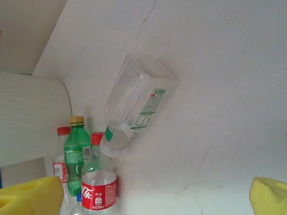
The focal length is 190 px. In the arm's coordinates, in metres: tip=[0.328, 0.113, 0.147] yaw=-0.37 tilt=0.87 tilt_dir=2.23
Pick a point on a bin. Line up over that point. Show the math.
Bin: pixel (27, 118)
Where the gripper would land: (254, 146)
Gap right in the image: about -0.434 m
Gap up in the image: about 0.009 m
Image right, in the arm's axes = (cos(yaw), sin(yaw)) = (cos(-0.37), sin(-0.37)) = (0.932, -0.362)
Image up, in the arm's axes = (-sin(yaw), cos(yaw)) = (0.362, 0.932)
Move = gap right * image right + gap up * image up = -0.434 * (0.932, -0.362) + 0.009 * (0.362, 0.932) = (-0.401, 0.165) m
Goal = tip + move = (0.328, 0.113) + (-0.401, 0.165) = (-0.073, 0.278) m
Distance to move = sqrt((-0.401)^2 + 0.165^2) = 0.434 m
Already lined up (within 0.02 m)? 0.434 >= 0.02, so no
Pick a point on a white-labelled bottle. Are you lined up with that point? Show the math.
White-labelled bottle: pixel (137, 103)
Where the gripper would land: (254, 146)
Gap right in the image: about -0.118 m
Gap up in the image: about 0.042 m
Image right, in the arm's axes = (cos(yaw), sin(yaw)) = (cos(-0.37), sin(-0.37)) = (0.932, -0.362)
Image up, in the arm's axes = (-sin(yaw), cos(yaw)) = (0.362, 0.932)
Move = gap right * image right + gap up * image up = -0.118 * (0.932, -0.362) + 0.042 * (0.362, 0.932) = (-0.095, 0.082) m
Goal = tip + move = (0.328, 0.113) + (-0.095, 0.082) = (0.233, 0.195) m
Distance to move = sqrt((-0.095)^2 + 0.082^2) = 0.125 m
Lined up (within 0.02 m)? 0.125 >= 0.02, so no
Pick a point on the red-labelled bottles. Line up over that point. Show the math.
Red-labelled bottles: pixel (98, 191)
Where the gripper would land: (254, 146)
Gap right in the image: about -0.227 m
Gap up in the image: about -0.106 m
Image right, in the arm's axes = (cos(yaw), sin(yaw)) = (cos(-0.37), sin(-0.37)) = (0.932, -0.362)
Image up, in the arm's axes = (-sin(yaw), cos(yaw)) = (0.362, 0.932)
Move = gap right * image right + gap up * image up = -0.227 * (0.932, -0.362) + (-0.106) * (0.362, 0.932) = (-0.250, -0.017) m
Goal = tip + move = (0.328, 0.113) + (-0.250, -0.017) = (0.078, 0.096) m
Distance to move = sqrt((-0.250)^2 + (-0.017)^2) = 0.251 m
Already lined up (within 0.02 m)? 0.251 >= 0.02, so no
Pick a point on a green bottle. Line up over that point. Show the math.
Green bottle: pixel (76, 151)
Where the gripper would land: (254, 146)
Gap right in the image: about -0.313 m
Gap up in the image: about -0.054 m
Image right, in the arm's axes = (cos(yaw), sin(yaw)) = (cos(-0.37), sin(-0.37)) = (0.932, -0.362)
Image up, in the arm's axes = (-sin(yaw), cos(yaw)) = (0.362, 0.932)
Move = gap right * image right + gap up * image up = -0.313 * (0.932, -0.362) + (-0.054) * (0.362, 0.932) = (-0.311, 0.063) m
Goal = tip + move = (0.328, 0.113) + (-0.311, 0.063) = (0.017, 0.176) m
Distance to move = sqrt((-0.311)^2 + 0.063^2) = 0.317 m
Already lined up (within 0.02 m)? 0.317 >= 0.02, so no
